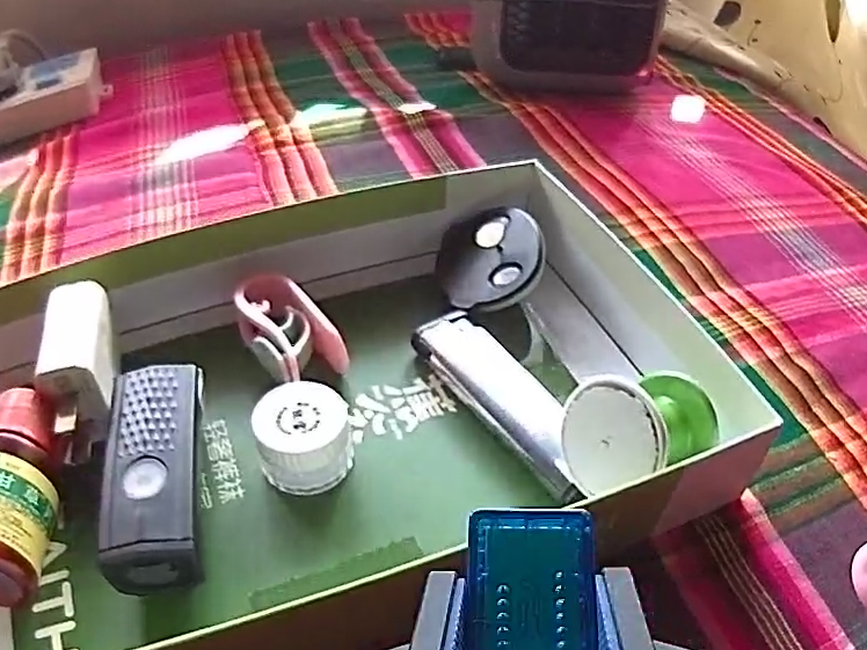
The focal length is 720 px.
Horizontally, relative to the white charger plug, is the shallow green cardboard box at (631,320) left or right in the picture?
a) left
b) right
b) right
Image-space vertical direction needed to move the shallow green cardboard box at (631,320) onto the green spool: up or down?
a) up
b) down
b) down
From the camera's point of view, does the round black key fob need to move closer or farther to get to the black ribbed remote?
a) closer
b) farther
a) closer
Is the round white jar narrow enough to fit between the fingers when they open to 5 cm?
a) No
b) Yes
b) Yes
